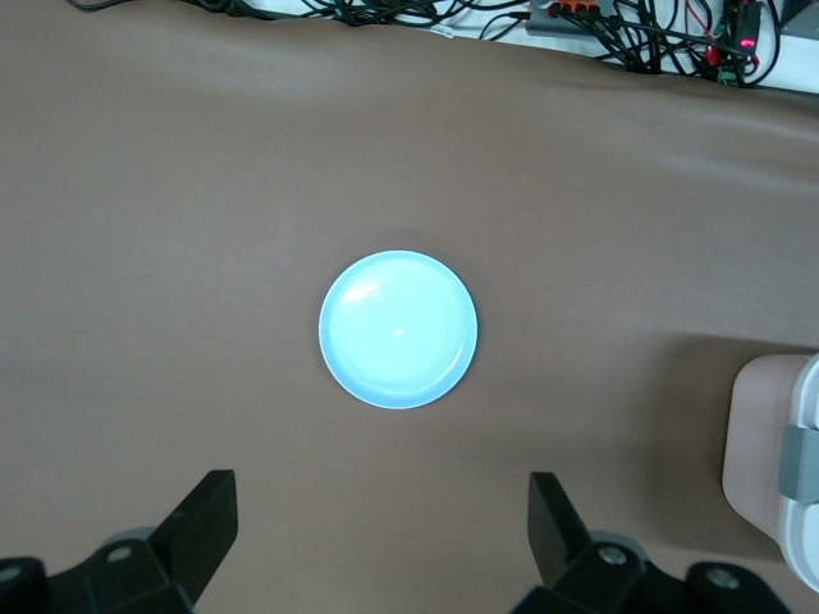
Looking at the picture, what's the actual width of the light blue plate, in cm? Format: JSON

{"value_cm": 18.9}

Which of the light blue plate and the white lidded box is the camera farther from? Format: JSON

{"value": "light blue plate"}

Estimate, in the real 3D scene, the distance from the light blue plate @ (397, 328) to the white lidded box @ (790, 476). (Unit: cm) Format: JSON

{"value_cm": 41.2}

